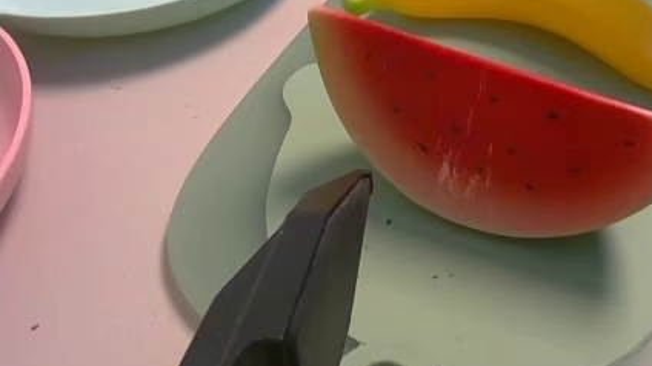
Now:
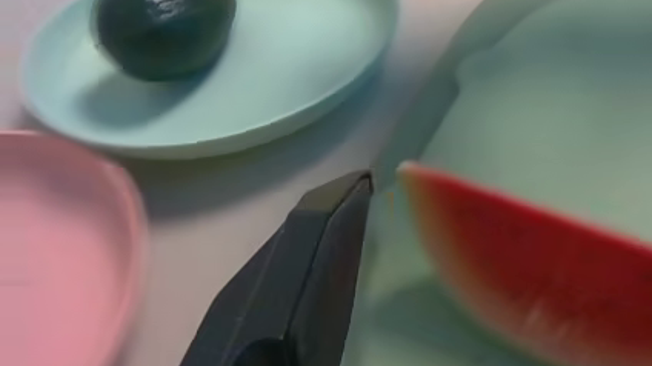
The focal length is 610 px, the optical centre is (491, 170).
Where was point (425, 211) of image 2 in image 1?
[337, 53]
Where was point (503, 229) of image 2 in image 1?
[416, 66]
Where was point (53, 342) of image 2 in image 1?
out of view
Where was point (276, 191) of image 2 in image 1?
[184, 69]
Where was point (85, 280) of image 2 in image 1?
out of view
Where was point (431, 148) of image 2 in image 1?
hidden
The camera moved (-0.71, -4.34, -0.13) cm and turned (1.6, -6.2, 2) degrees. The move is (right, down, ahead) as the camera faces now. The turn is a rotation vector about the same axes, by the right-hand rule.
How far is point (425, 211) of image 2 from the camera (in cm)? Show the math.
Same point in image 1: (337, 53)
Lens distortion: small
Corrected for the turn = (337, 53) rotated by (-1.6, 6.2, -2) degrees = (403, 77)
Disparity in y = 77 - 211 = -134 px
Pixels from centre = 77 - 170 = -93 px
Depth = (focal length · move down - pixels from centre · move ahead) / disparity = (610 · (-4.34) - (-93) · (-0.13)) / (-134) = (-2647.4 - 12.09) / (-134) = -2659.49 / (-134) = 19.8 cm
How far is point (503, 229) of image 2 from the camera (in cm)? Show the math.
Same point in image 1: (416, 66)
Lens distortion: small
Corrected for the turn = (416, 66) rotated by (-1.6, 6.2, -2) degrees = (479, 86)
Disparity in y = 86 - 229 = -143 px
Pixels from centre = 86 - 170 = -84 px
Depth = (focal length · move down - pixels from centre · move ahead) / disparity = (610 · (-4.34) - (-84) · (-0.13)) / (-143) = (-2647.4 - 10.92) / (-143) = -2658.32 / (-143) = 18.6 cm
